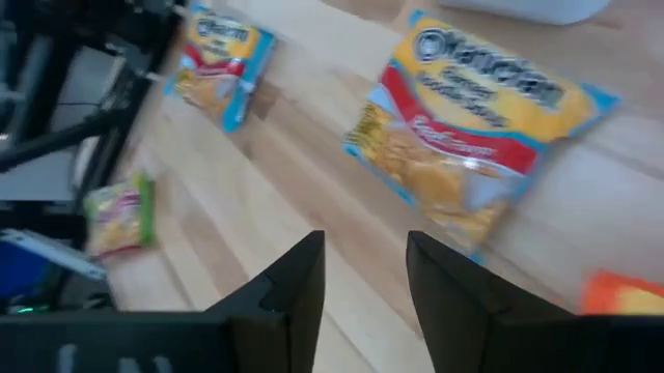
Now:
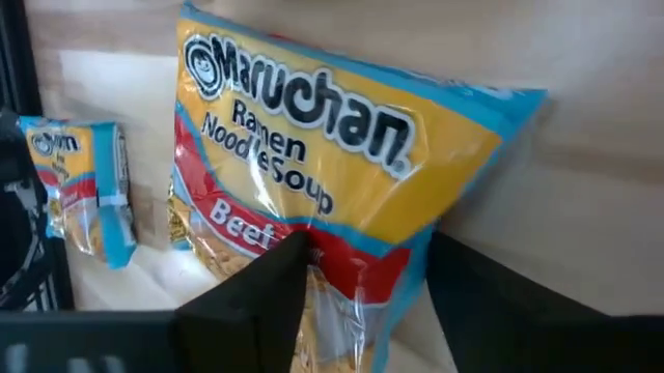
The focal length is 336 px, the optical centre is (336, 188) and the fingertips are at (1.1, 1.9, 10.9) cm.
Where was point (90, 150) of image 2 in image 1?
[252, 46]
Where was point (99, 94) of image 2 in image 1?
[261, 14]
